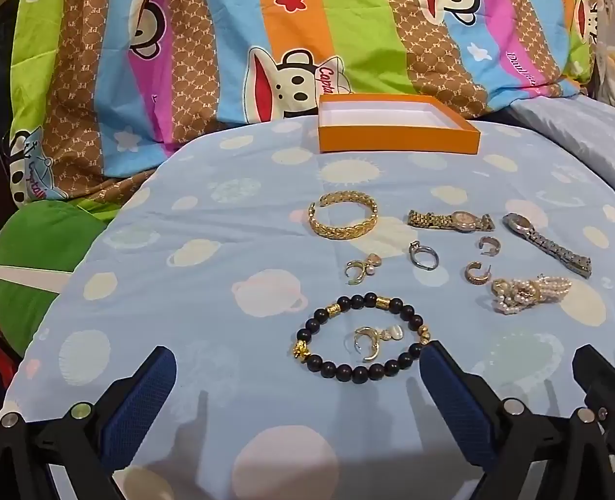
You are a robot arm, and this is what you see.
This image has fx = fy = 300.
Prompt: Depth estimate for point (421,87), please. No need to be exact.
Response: It's roughly 51 cm from the lens.

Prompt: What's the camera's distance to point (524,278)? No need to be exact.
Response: It's about 17 cm away.

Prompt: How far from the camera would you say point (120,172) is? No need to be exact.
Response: The depth is 51 cm.

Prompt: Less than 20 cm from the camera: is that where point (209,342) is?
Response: Yes.

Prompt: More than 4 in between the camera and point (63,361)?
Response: Yes.

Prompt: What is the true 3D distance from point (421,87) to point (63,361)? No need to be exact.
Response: Around 68 cm, point to point.

